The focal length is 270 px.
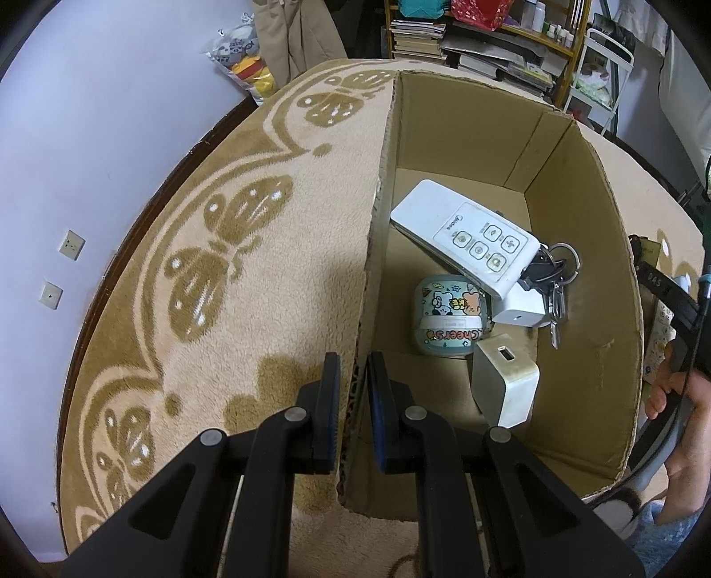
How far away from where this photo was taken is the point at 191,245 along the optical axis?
0.869 feet

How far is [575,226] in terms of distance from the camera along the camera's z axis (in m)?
0.14

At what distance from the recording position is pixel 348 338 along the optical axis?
8.04 inches

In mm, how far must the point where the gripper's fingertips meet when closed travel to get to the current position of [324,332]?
81

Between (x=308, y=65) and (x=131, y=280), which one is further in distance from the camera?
(x=308, y=65)

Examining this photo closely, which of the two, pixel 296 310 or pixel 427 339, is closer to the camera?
pixel 427 339

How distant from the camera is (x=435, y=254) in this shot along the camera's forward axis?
0.623 feet

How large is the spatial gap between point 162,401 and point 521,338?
0.33 m

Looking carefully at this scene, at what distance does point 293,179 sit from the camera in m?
0.27

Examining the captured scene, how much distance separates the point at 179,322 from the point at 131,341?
85mm

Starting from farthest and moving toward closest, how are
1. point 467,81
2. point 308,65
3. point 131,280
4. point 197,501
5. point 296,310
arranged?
point 308,65
point 131,280
point 296,310
point 467,81
point 197,501

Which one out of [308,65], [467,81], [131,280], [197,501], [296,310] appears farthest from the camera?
[308,65]

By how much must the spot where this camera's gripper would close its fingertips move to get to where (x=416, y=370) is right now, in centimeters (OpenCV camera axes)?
(4.6, 2.1, 5.5)

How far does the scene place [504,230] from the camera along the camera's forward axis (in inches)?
6.37

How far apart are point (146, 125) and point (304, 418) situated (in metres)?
1.11

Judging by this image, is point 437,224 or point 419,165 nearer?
point 437,224

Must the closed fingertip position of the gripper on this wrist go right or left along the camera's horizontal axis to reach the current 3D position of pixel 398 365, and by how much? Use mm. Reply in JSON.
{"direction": "right", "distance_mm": 33}

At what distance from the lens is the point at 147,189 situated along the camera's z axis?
794mm

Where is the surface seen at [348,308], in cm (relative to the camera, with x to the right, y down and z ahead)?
(-0.3, 1.4, 21.3)

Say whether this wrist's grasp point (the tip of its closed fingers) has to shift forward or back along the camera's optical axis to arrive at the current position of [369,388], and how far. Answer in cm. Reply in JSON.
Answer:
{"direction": "back", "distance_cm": 3.2}

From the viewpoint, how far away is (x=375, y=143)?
274 millimetres

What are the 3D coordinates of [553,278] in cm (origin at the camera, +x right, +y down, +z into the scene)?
(13.6, -0.8, 14.9)

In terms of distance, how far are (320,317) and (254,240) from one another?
0.10 meters

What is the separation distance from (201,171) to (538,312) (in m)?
0.41

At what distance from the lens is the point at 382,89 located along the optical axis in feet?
1.05

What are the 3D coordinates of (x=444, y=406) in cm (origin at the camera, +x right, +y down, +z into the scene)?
(6.6, 8.2, 17.6)

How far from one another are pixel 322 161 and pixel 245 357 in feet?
0.70
